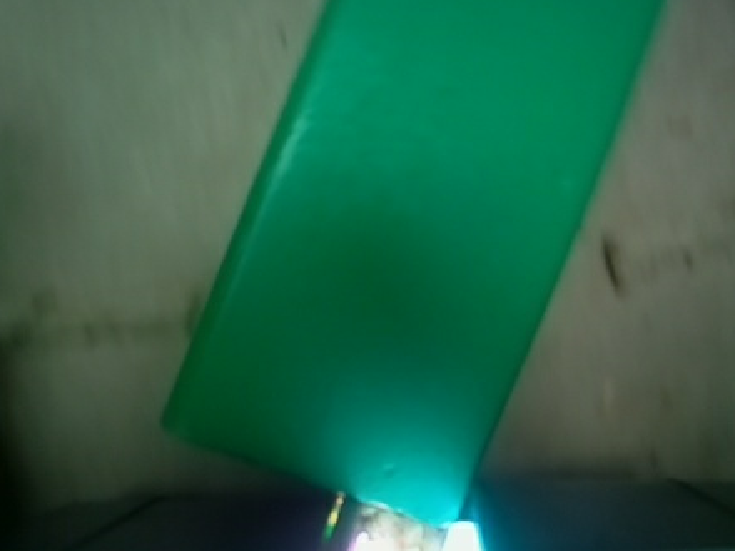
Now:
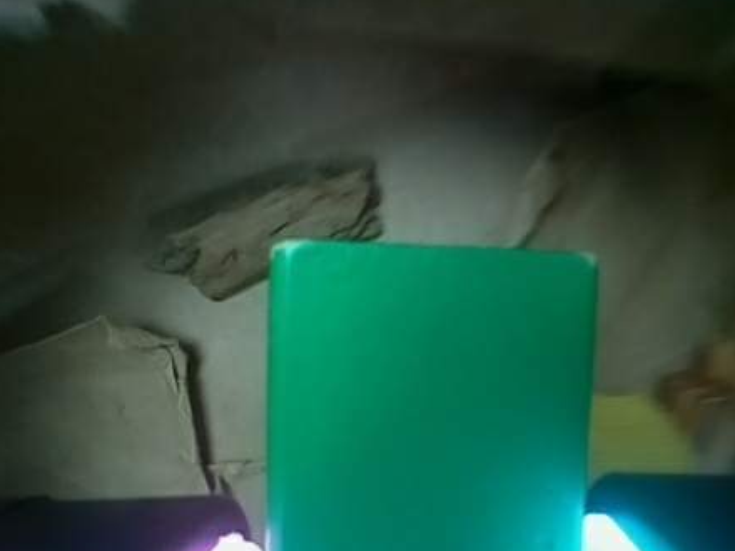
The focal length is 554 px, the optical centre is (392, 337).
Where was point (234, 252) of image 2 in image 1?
out of view
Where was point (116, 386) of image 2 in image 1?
out of view
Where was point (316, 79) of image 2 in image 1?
out of view
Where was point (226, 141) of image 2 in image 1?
out of view
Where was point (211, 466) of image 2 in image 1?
out of view
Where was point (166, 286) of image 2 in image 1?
out of view
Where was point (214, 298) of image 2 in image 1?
out of view
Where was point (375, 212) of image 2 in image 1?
out of view
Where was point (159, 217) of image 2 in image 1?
out of view
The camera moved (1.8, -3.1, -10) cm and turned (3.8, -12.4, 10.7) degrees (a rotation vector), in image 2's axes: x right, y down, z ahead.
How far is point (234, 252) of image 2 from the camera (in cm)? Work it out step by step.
Same point in image 1: out of view, so can't triangulate
Depth by eye ≈ 15.4 cm
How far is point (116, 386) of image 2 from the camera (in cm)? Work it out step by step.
Same point in image 1: out of view, so can't triangulate
Depth by eye ≈ 15.9 cm
